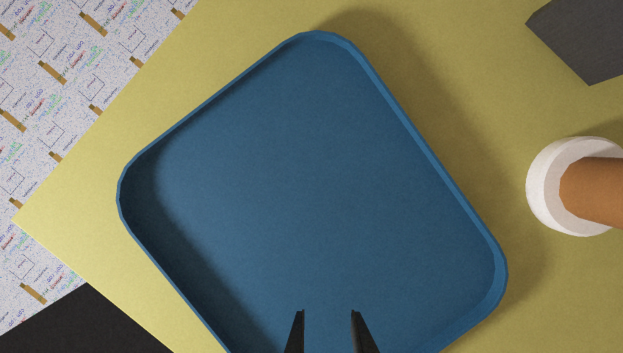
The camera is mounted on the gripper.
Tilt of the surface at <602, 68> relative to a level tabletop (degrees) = 78
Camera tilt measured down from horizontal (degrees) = 85
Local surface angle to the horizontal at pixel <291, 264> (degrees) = 0
